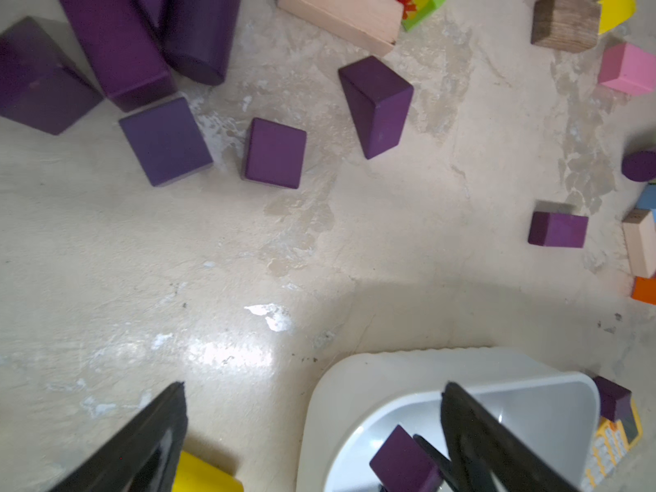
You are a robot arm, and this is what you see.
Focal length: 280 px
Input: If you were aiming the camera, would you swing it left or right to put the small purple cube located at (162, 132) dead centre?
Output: left
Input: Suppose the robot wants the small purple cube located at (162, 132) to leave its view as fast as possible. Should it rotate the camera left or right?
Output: right
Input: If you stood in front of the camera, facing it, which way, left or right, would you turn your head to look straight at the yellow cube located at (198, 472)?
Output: right
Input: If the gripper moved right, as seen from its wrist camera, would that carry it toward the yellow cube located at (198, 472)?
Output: no
